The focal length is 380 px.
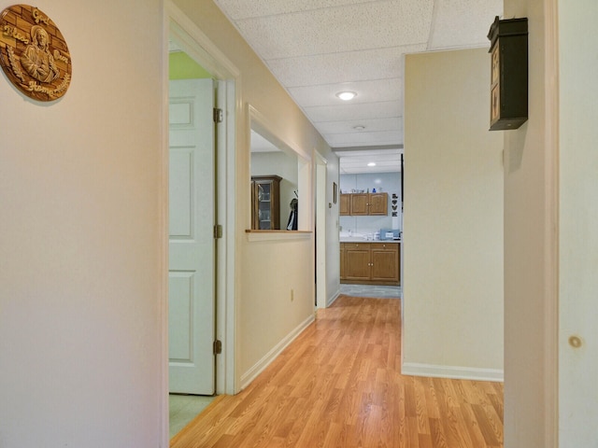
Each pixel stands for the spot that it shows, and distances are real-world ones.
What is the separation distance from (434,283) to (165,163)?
205 cm

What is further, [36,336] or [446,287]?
[446,287]

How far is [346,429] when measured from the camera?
79.1 inches

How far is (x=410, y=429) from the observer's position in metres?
2.01

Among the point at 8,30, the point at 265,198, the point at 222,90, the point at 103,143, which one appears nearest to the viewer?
the point at 8,30

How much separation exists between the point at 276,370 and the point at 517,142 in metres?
2.39

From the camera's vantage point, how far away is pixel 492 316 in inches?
106

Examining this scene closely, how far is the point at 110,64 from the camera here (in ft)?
4.33

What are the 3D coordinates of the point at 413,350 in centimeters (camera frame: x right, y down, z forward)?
(85, 94, 283)

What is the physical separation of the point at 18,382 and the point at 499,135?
291 centimetres

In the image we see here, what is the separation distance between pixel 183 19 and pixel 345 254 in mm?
6192

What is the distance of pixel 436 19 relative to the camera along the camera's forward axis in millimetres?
2299

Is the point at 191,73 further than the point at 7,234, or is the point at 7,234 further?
the point at 191,73

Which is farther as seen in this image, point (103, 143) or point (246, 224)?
point (246, 224)

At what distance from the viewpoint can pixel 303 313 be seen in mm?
4188

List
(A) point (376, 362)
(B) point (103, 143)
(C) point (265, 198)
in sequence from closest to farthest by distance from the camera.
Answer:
1. (B) point (103, 143)
2. (A) point (376, 362)
3. (C) point (265, 198)

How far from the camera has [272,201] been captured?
5.89 meters

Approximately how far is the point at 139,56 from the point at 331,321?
12.2 feet

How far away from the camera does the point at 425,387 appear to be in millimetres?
2582

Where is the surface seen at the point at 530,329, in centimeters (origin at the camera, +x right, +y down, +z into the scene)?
(61, 28, 100)

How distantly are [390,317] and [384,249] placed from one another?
9.20 ft

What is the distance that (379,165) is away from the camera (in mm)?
7340

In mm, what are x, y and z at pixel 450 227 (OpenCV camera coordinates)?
(1092, 24, 2742)
